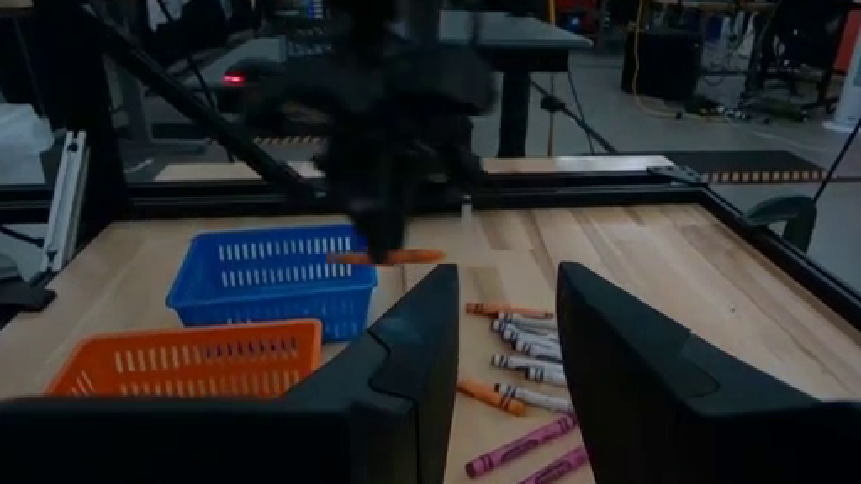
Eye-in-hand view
forward end effector travel left to the orange tray at pixel (239, 360):
21 cm
distance, fingertips to the orange crayon at pixel (471, 389):
31 cm
camera range to the blue tray at pixel (258, 276):
50 cm
range to the magenta crayon at pixel (498, 452) from gripper tips:
28 cm
offset from gripper axis to the orange tray at pixel (239, 360):
left: 16 cm / down: 18 cm
lateral correction for the blue tray at pixel (258, 276):
left
